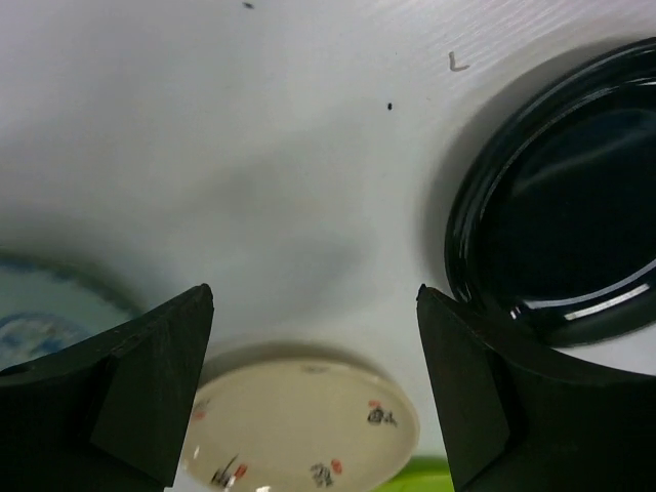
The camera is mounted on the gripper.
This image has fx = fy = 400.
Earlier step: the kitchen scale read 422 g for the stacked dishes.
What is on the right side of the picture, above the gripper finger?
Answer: A glossy black plate
Of the two, point (574,105) and the beige plate at (298,424), which is closest to the camera?
Answer: point (574,105)
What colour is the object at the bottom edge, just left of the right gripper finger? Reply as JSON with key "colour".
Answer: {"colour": "bright green"}
Judging from the image, how far is the teal patterned plate at (41,319) from the glossy black plate at (574,227)? Give it in inches.
Answer: 10.4 inches
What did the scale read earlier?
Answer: The scale read 422 g.
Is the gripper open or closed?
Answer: It is open
